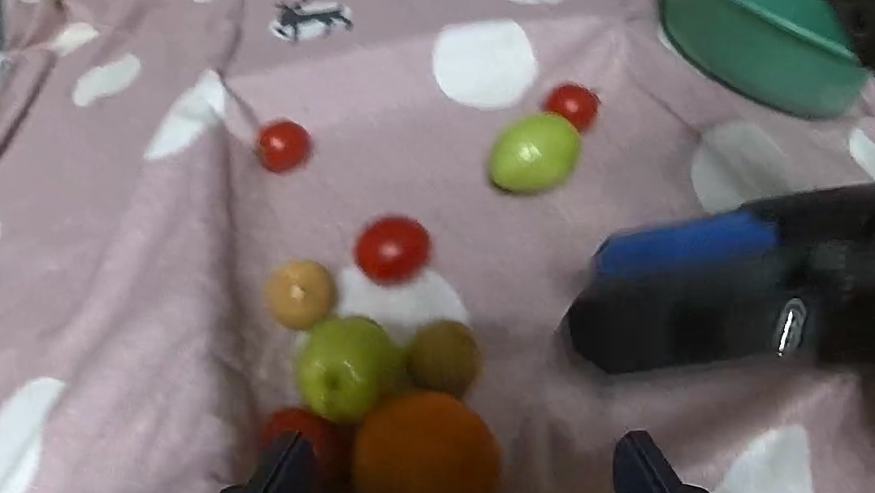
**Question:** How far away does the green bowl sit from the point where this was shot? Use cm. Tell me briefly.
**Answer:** Around 27.0 centimeters.

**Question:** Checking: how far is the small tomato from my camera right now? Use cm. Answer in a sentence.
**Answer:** It's about 25.1 centimeters away.

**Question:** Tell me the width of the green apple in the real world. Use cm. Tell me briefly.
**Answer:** Approximately 3.4 centimeters.

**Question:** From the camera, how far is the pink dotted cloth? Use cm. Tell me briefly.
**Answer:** Roughly 21.0 centimeters.

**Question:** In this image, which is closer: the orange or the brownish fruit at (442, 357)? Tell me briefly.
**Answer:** The orange, it seems.

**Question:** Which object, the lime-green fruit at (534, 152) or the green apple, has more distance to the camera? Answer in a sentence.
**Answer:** The lime-green fruit is further away.

